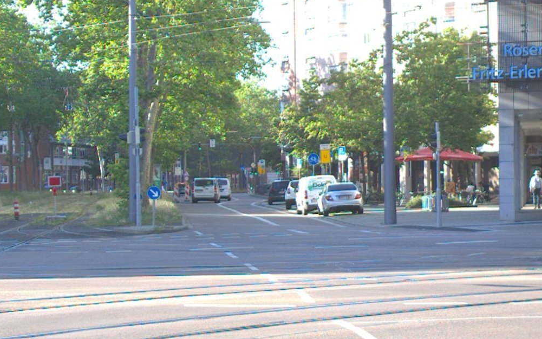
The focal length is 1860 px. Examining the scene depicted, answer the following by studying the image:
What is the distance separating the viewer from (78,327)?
66.0ft

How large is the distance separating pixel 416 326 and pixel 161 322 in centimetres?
312

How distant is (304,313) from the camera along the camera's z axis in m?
21.6

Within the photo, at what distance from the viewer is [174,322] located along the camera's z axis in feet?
68.8

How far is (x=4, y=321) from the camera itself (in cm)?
2069

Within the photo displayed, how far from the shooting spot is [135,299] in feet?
82.3

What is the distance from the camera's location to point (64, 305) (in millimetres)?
23981

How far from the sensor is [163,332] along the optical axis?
19363mm

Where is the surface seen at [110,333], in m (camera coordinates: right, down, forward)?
(-1.67, 1.70, 19.33)

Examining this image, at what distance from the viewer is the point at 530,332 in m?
18.6

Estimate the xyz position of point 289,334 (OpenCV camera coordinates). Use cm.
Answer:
(19, 168, 1890)

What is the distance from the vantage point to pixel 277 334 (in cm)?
1887

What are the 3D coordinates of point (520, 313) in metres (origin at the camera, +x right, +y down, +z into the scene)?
(2.83, 1.63, 20.95)
